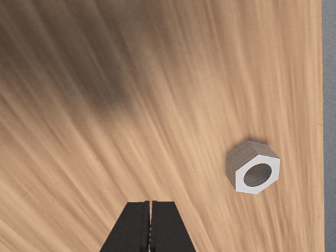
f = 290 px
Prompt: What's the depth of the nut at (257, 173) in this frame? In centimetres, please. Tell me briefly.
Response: The distance between the lens and the nut at (257, 173) is 20.9 cm.

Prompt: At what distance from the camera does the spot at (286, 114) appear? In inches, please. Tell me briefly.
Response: The distance between the lens and the spot at (286, 114) is 7.7 in.

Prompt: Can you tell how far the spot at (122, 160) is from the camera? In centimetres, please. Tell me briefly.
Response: The distance from the camera to the spot at (122, 160) is 18.3 cm.

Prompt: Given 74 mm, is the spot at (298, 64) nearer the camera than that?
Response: no

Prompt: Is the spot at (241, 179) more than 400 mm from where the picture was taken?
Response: no

